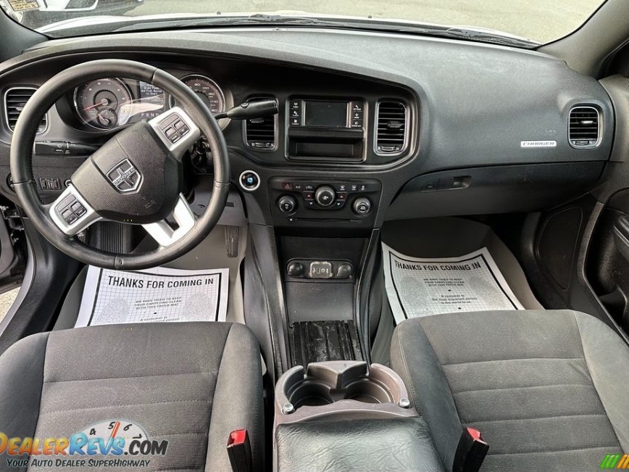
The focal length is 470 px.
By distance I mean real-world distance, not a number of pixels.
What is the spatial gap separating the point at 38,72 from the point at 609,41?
179 cm

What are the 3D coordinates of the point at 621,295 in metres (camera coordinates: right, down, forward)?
(1.09, 0.21, 1.65)

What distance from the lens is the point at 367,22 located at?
1716mm

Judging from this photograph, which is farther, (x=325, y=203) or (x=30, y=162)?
(x=325, y=203)

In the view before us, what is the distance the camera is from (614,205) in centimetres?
169

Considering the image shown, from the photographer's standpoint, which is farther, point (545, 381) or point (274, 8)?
point (274, 8)

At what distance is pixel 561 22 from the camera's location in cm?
177

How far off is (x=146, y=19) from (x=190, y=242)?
998mm

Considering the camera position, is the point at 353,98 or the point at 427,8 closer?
the point at 353,98

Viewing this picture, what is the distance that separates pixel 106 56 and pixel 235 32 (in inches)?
19.6

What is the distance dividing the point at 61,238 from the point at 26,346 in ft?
1.03

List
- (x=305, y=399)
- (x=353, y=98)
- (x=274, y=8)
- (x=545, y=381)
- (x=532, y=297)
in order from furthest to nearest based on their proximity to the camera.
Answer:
(x=532, y=297), (x=274, y=8), (x=353, y=98), (x=545, y=381), (x=305, y=399)

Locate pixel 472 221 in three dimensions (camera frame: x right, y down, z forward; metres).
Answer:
(0.78, -0.07, 2.30)

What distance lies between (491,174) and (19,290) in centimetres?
178

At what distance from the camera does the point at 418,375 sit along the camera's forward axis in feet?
3.81

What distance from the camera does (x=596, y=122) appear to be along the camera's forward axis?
5.32 feet

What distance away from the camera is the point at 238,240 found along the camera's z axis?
2114 mm

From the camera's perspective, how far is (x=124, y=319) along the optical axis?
180cm

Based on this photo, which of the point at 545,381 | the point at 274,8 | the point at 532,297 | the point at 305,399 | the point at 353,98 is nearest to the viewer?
the point at 305,399

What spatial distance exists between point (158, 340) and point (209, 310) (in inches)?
23.5

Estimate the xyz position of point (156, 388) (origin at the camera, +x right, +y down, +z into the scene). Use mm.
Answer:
(-378, 365, 1143)

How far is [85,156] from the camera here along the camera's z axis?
1437 millimetres

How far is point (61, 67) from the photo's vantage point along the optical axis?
1.31m
